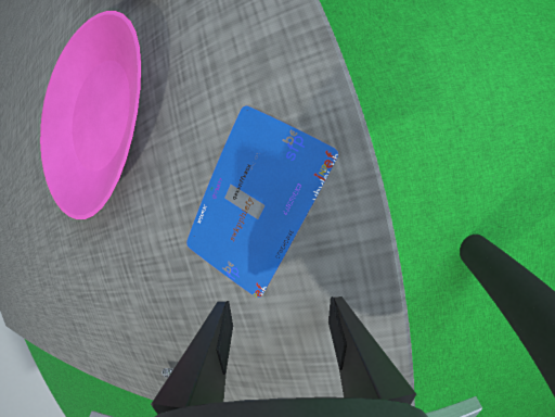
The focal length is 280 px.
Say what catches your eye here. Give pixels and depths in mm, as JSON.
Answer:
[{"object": "plate", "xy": [91, 113], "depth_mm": 177}, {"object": "card", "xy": [258, 198], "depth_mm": 136}]

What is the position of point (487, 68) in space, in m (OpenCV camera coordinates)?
(0.569, -0.378, 0.540)

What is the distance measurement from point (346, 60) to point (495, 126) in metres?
0.45

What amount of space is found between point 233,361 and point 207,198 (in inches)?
4.07

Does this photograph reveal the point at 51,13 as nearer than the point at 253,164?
No

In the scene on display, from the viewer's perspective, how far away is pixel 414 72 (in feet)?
2.04

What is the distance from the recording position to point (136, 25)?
0.16 meters

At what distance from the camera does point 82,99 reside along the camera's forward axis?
181 mm

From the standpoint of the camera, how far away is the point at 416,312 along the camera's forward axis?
2.292ft

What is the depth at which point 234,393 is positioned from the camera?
0.534 feet

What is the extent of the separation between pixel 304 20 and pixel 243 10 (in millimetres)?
37

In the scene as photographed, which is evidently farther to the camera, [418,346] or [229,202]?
[418,346]

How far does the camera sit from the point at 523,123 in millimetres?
522

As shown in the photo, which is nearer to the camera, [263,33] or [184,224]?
[263,33]

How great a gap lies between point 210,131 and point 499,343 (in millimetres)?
973

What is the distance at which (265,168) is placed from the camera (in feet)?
0.43

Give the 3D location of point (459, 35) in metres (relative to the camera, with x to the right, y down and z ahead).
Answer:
(0.502, -0.478, 0.552)

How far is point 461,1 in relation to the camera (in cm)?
52.4
